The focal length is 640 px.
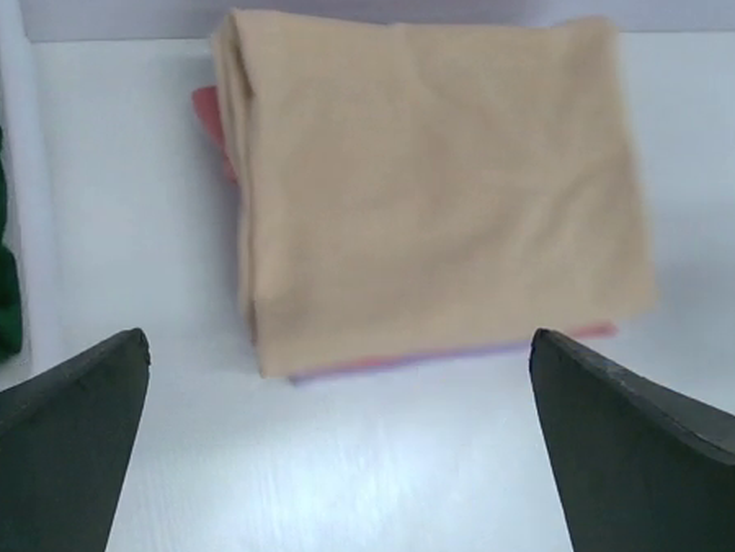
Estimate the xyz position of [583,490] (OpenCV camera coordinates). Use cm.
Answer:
(4.0, 4.0, 12.1)

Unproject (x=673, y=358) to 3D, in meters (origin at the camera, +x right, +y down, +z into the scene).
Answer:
(0.233, 0.063, 0.494)

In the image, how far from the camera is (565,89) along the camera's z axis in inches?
16.21

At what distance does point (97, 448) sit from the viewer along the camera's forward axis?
0.119 m

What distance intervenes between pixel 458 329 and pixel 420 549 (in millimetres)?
153

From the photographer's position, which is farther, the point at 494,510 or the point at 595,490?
the point at 494,510

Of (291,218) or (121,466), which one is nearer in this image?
(121,466)

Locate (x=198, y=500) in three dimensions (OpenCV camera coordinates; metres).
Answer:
(-0.104, 0.138, 0.389)

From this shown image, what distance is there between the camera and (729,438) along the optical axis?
3.38 inches

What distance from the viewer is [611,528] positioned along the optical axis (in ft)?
0.357

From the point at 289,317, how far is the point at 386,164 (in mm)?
105

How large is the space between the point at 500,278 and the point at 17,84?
0.285 m

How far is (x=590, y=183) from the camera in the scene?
1.336 feet

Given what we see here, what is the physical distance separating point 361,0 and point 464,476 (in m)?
0.332

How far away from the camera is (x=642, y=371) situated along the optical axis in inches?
19.11

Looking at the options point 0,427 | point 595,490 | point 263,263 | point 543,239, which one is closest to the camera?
point 0,427

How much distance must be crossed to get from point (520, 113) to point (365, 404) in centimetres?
21.1

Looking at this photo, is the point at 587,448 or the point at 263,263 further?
the point at 263,263

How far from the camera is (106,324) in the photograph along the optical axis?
398mm

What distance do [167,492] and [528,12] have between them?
0.425 metres

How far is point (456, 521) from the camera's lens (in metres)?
0.425

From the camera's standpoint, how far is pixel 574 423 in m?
0.127

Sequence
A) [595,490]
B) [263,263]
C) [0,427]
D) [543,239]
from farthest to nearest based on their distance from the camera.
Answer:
[543,239]
[263,263]
[595,490]
[0,427]
